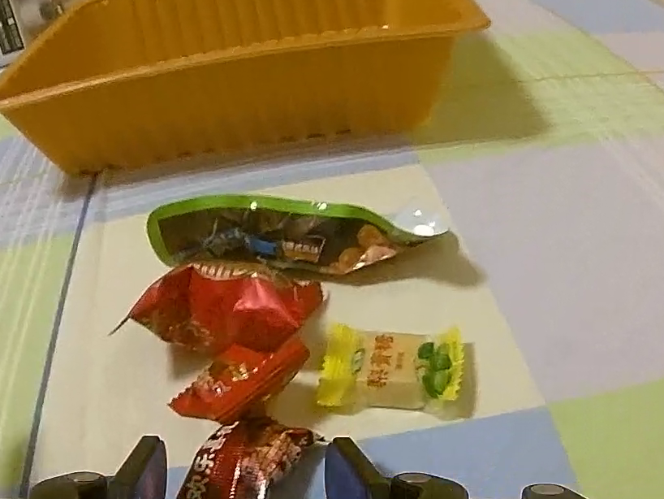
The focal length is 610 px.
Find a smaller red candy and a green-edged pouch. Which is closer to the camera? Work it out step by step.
Smaller red candy: pixel (239, 381), depth ≈ 17.7 cm
Green-edged pouch: pixel (294, 230), depth ≈ 22.1 cm
Compare the depths: 17.7 < 22.1
Closer: smaller red candy
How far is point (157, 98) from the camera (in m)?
0.288
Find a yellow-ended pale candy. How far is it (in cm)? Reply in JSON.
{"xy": [396, 371], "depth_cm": 18.0}
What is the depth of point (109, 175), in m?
0.333
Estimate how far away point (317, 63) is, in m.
0.265
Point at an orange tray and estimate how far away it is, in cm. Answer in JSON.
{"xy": [213, 69], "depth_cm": 27.0}
